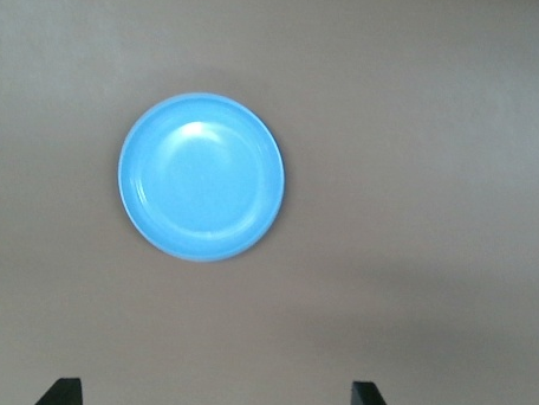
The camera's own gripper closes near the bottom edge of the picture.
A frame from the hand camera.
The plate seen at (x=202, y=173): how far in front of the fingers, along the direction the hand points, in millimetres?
407 millimetres
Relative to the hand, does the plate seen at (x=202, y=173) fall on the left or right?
left
